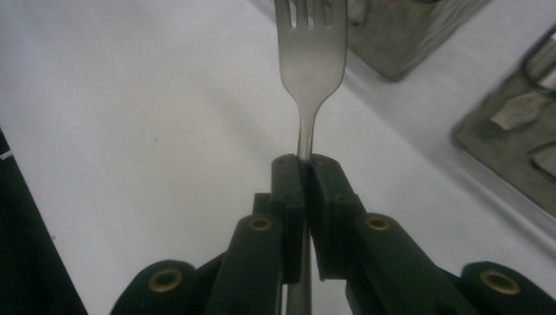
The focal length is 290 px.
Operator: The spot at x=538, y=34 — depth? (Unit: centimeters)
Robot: 19.5 cm
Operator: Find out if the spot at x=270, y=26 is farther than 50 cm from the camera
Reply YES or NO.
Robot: NO
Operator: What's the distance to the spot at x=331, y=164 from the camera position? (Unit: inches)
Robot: 3.4 in
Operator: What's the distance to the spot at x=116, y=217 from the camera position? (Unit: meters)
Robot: 0.213 m
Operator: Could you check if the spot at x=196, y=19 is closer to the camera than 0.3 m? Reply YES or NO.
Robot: YES
